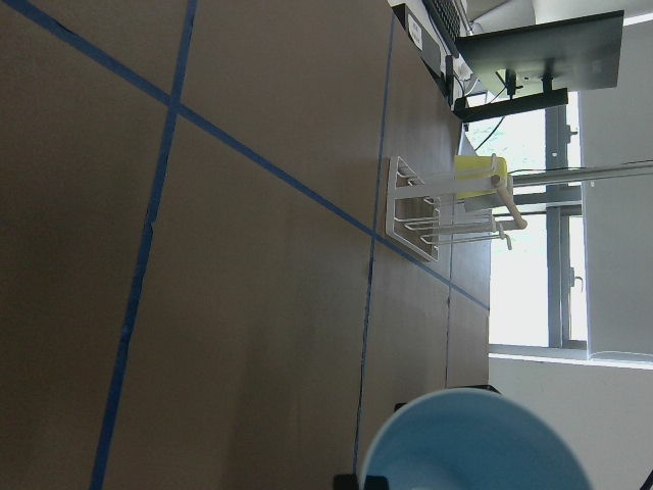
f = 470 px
Would the point at (164,203) be farther from the viewpoint than the point at (441,118)? Yes or no?

No.

Estimate how far from the lens the point at (363,218) is. Give it in centimetres. Answer in a sentence.

The depth is 69.1cm.

Looking at this photo, what's the depth of the point at (523,81) in centimetres? Tell me briefly.

Estimated at 122.1cm.

Give me the range from the camera to the point at (465,42). Give it in centimetres. Tell me briefly.

Close to 103.0cm.

Tell me the distance between the camera and the point at (213,60). Give it in centimetres. Tell me briefly.

43.4cm, roughly.

I want to know how far the point at (317,261) is from the camera. Give it in centimetres. Answer in a sentence.

I'd estimate 57.9cm.

Find the distance between the point at (164,203) and the point at (317,261). Give it in centimetres. Answer in a sentence.

The distance is about 23.7cm.

how far the point at (523,81) from the point at (363,218)
Give it in centimetres. Answer in a sentence.

It comes to 79.8cm.

